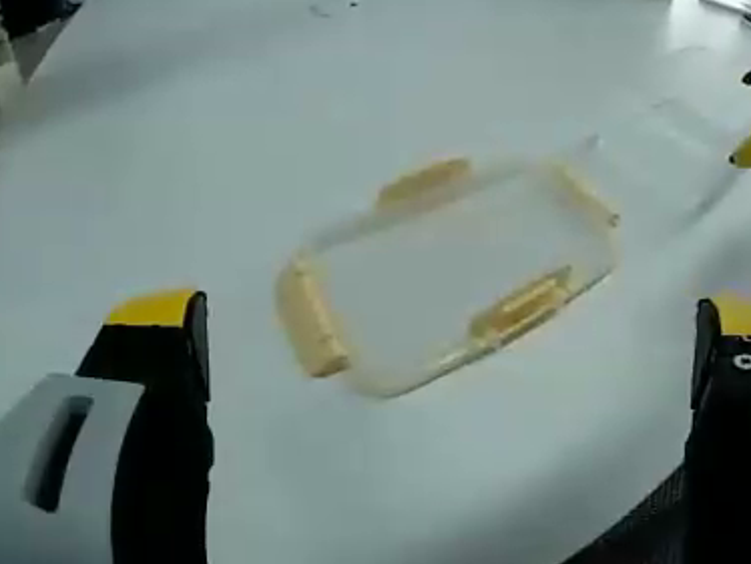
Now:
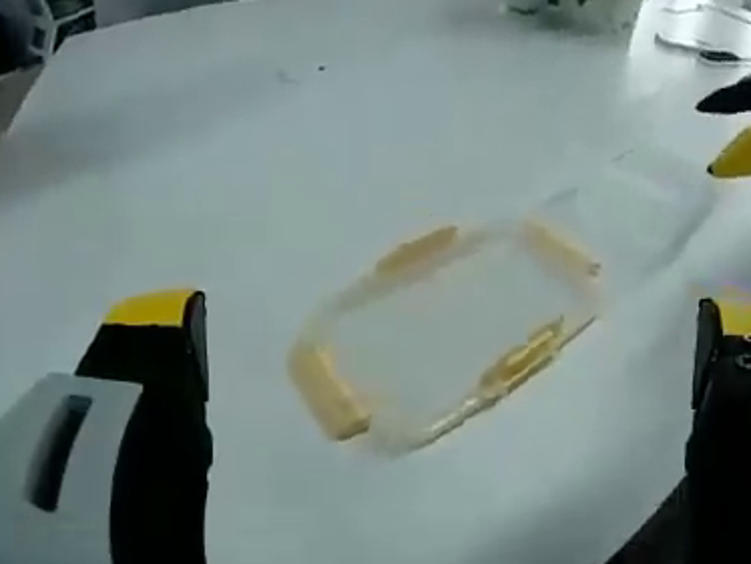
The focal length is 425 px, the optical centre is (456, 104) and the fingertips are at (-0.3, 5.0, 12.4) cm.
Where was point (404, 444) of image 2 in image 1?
[386, 389]
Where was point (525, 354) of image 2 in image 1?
[522, 303]
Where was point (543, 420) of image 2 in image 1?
[537, 379]
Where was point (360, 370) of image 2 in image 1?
[346, 305]
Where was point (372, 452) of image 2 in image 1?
[350, 394]
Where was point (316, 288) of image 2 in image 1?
[314, 216]
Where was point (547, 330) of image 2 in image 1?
[549, 280]
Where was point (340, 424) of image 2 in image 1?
[318, 361]
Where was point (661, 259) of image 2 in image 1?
[686, 218]
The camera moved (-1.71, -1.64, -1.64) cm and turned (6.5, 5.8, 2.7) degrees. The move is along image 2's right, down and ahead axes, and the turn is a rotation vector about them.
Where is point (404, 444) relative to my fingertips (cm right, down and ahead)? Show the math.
In image 1: (386, 389)
Lens distortion: noticeable, but triangulation still works here
Without the rotation = (386, 389) rotated by (-6.5, -5.8, -2.7) degrees = (349, 477)
Disparity in x = 349 - 404 = -55 px
Pixels from centre = 349 - 456 = -107 px
Depth = (focal length · move right - pixels from centre · move ahead) / disparity = (425 · (-1.71) - (-107) · (-1.64)) / (-55) = (-726.75 - 175.48) / (-55) = -902.23 / (-55) = 16.4 cm
Right of the camera ≈ -2.7 cm
Down from the camera ≈ 17.4 cm
Offset = (right, down, depth) - fingertips = (-2.7, 17.4, 16.4) - (-0.3, 5.0, 12.4) = (-2.4, 12.4, 4.0) cm
Would the fingertips close on that exact spot? no
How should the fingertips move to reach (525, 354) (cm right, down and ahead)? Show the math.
In image 1: (522, 303)
Lens distortion: too large to triangulate
Depth ≈ 19.1 cm
Right of the camera ≈ 3.6 cm
Down from the camera ≈ 13.0 cm
Offset = (right, down, depth) - fingertips = (3.6, 13.0, 19.1) - (-0.3, 5.0, 12.4) = (3.9, 8.0, 6.7) cm
Would the fingertips close on that exact spot? no
